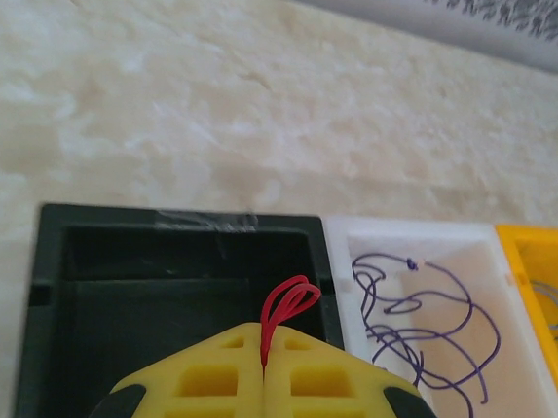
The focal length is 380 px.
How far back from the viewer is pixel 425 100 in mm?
404

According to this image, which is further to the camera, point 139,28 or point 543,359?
point 139,28

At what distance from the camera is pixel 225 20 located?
0.331 meters

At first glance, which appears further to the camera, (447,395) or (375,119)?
(375,119)

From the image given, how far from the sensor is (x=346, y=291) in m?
0.174

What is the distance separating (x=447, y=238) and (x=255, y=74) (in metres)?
0.200

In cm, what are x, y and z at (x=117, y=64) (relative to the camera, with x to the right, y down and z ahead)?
(-11.6, -10.4, 26.7)

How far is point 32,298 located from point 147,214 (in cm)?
4.9

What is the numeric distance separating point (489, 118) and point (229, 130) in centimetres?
32.1

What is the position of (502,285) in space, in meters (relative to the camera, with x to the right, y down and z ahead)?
(0.126, 0.043, 0.220)

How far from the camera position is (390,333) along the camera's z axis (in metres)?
0.261

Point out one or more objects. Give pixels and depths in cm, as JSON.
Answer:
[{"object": "white bin", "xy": [414, 232], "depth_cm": 20.7}, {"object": "black bin", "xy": [175, 221], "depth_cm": 15.4}]

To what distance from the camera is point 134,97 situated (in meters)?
0.262

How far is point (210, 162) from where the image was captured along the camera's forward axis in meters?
0.266

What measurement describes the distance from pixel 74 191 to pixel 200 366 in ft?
0.608

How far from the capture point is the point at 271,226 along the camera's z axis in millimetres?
172

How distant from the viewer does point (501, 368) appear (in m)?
0.215

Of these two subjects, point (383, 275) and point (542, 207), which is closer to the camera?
point (383, 275)
